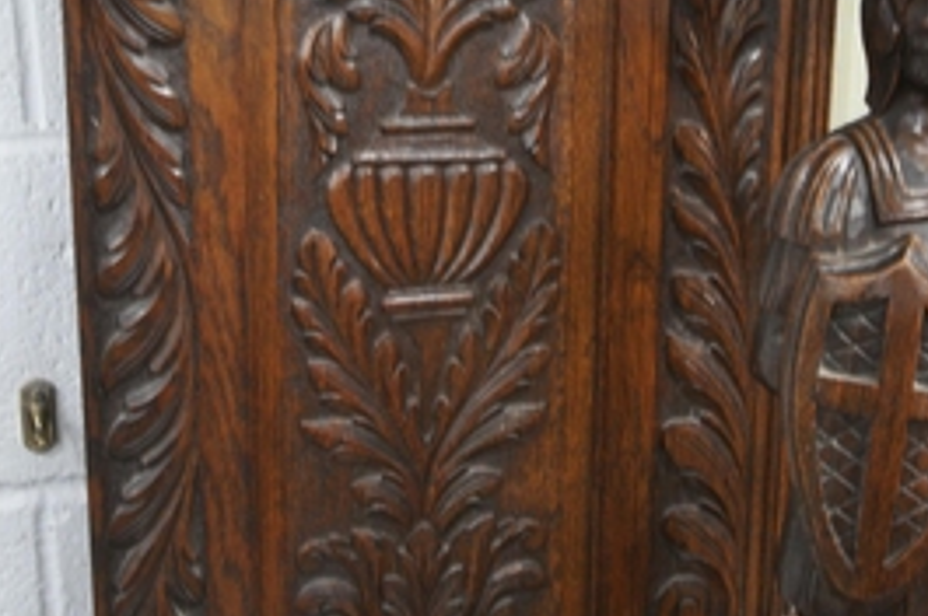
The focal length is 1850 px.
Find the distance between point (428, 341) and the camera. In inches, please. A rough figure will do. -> 42in
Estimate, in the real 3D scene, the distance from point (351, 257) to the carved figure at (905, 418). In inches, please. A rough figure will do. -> 14in
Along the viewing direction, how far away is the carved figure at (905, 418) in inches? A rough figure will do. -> 31in
